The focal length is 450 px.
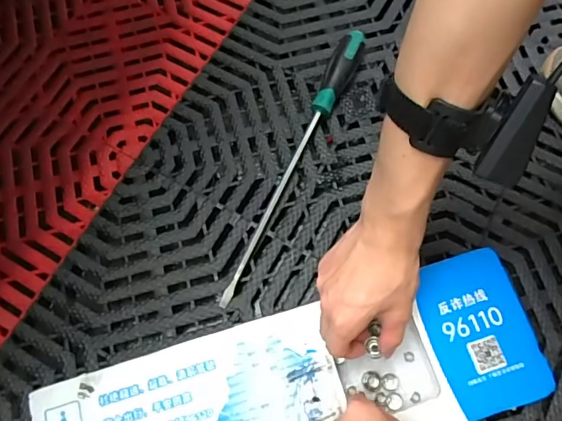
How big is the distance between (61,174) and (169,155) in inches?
5.07

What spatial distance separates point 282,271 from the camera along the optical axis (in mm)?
498

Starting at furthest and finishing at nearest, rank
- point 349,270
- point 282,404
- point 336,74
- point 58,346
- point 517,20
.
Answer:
point 336,74 → point 58,346 → point 282,404 → point 349,270 → point 517,20

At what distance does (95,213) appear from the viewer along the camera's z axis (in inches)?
20.41

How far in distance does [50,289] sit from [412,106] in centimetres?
42.4

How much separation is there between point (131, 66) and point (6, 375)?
0.385 meters

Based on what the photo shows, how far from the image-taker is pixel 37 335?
478mm

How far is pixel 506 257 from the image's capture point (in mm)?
504

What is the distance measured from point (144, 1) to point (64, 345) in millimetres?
452

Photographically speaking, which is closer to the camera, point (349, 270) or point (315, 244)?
point (349, 270)

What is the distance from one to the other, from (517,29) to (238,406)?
0.376m

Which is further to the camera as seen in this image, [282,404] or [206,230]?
[206,230]

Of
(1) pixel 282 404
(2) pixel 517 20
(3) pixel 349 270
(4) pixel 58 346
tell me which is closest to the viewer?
(2) pixel 517 20

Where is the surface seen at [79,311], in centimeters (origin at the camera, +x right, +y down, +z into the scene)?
(-21.7, 10.9, 48.5)

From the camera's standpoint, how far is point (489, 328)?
447 millimetres

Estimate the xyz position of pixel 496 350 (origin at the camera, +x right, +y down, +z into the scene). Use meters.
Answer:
(0.210, 0.136, 0.440)

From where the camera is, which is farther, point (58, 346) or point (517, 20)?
point (58, 346)

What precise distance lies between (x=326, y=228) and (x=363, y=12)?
313 mm

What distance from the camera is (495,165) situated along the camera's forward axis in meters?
0.299

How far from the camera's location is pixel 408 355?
1.518 ft

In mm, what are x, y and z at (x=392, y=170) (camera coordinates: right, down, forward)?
(78, -28, 317)

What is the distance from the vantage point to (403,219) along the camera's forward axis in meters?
0.328

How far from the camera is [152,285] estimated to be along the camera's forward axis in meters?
0.494
